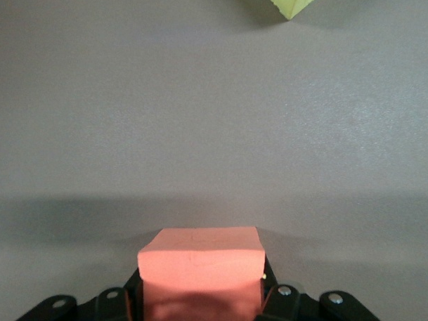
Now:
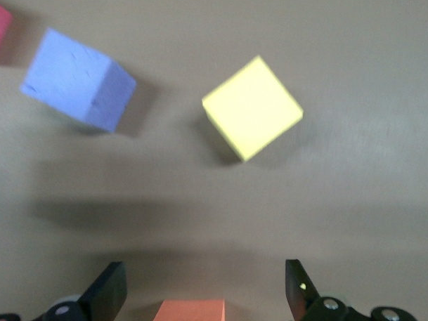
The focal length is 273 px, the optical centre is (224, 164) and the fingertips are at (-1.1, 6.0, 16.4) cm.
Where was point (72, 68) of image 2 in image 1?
out of view
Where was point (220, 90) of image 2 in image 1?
out of view
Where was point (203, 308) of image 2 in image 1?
[225, 232]
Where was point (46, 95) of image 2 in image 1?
out of view
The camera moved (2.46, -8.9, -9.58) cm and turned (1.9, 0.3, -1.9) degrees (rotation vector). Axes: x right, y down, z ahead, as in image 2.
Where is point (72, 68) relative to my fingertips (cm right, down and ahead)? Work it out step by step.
In image 1: out of view, so can't triangulate
Estimated depth ≈ 22.5 cm
Right of the camera ≈ -12.7 cm
Down from the camera ≈ -8.0 cm
From the fingertips = (right, down, depth) - fingertips = (-12.7, -8.0, 22.5) - (-1.1, 6.0, 16.4) = (-11.6, -14.0, 6.1) cm
Between the fingers? no
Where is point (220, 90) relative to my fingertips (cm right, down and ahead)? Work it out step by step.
In image 1: out of view, so can't triangulate
Estimated depth ≈ 21.9 cm
Right of the camera = (x - centre x) * depth / focal length = (220 - 224) * 21.9 / 273 = -0.3 cm
Down from the camera = (y - centre y) * depth / focal length = (90 - 164) * 21.9 / 273 = -5.9 cm
From the fingertips = (right, down, depth) - fingertips = (-0.3, -5.9, 21.9) - (-1.1, 6.0, 16.4) = (0.8, -11.9, 5.5) cm
Between the fingers? no
